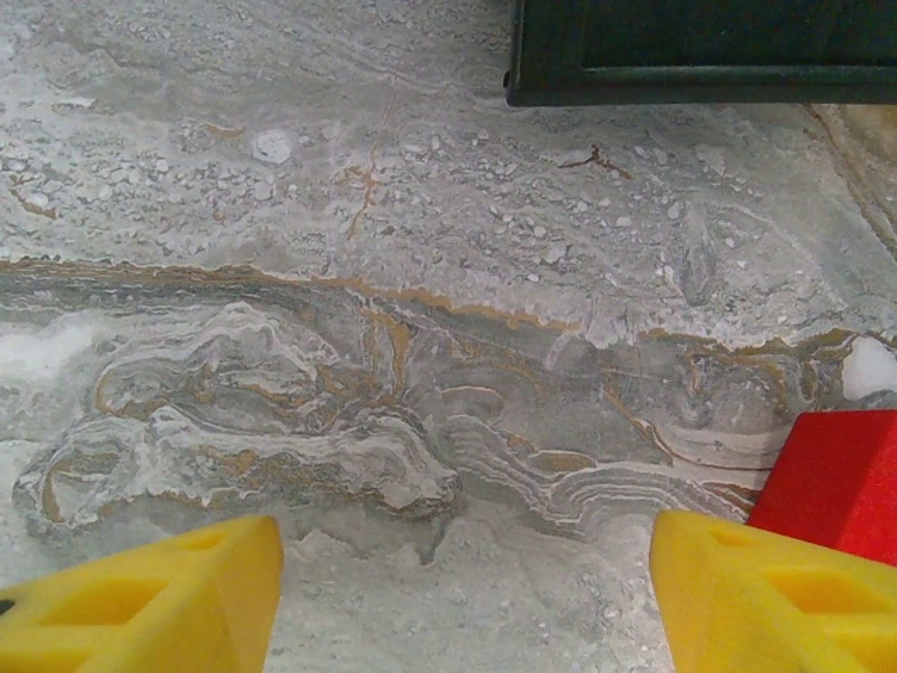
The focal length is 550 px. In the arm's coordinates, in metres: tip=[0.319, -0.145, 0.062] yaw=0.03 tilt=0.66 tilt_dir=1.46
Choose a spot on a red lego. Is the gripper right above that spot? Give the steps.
Red lego: at (830, 491)
Spot straight below the gripper: (443, 514)
Gap right in the image ≈ 0.087 m
Gap up in the image ≈ 0.006 m
Image right, in the arm's axes = (cos(yaw), sin(yaw)) = (cos(0.03), sin(0.03)) = (1.000, 0.030)
Image up, in the arm's axes = (-sin(yaw), cos(yaw)) = (-0.030, 1.000)
Move = gap right · image right + gap up · image up = 0.087 · (1.000, 0.030) + 0.006 · (-0.030, 1.000) = (0.087, 0.009) m
Goal = tip + move = (0.319, -0.145) + (0.087, 0.009) = (0.406, -0.136) m
Length of the move = √(0.087² + 0.009²) = 0.087 m
Lined up (within 0.02 m)? 0.087 ≥ 0.02, so no
